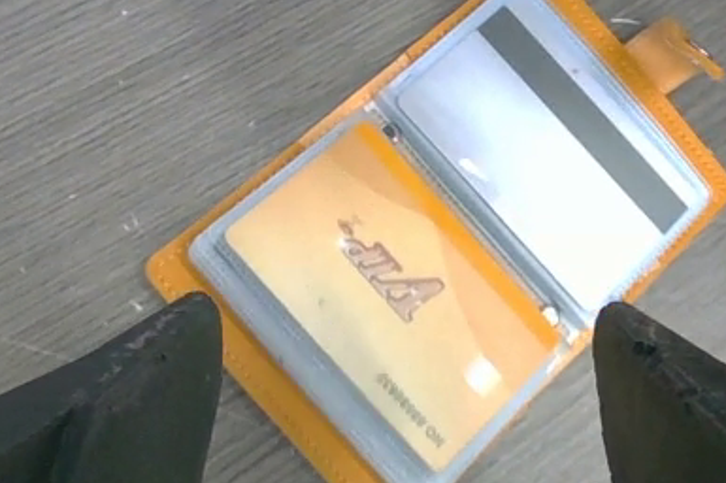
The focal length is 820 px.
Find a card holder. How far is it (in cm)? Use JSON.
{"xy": [481, 204], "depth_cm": 23.7}
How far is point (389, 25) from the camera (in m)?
0.254
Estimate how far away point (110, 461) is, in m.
0.097
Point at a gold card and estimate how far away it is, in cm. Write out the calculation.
Position in the image: (361, 248)
Endpoints: (292, 174), (502, 408)
Span in pixels = √((502 - 292)² + (408 - 174)²) = 314 px
True span ≈ 8.6 cm
Distance from the camera = focal length × true span / span in pixels = 820 × 8.6 / 314 = 22.5 cm
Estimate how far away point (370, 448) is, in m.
0.215
